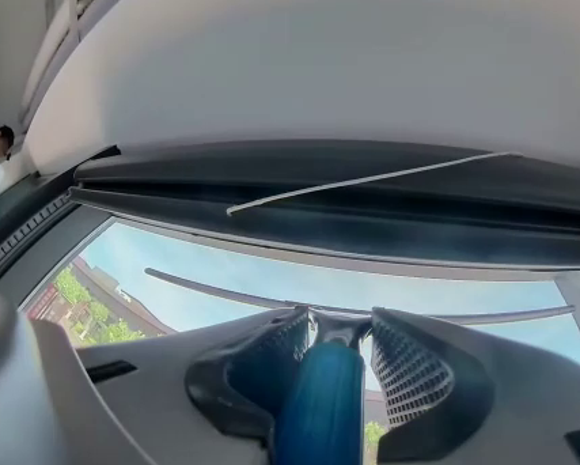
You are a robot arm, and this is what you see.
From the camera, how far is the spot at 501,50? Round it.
That's 8 cm.
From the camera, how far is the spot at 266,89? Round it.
That's 22 cm.
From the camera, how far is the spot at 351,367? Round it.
That's 9 cm.
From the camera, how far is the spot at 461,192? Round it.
That's 9 cm.
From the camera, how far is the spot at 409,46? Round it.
That's 13 cm.
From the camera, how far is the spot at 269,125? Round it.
That's 24 cm.
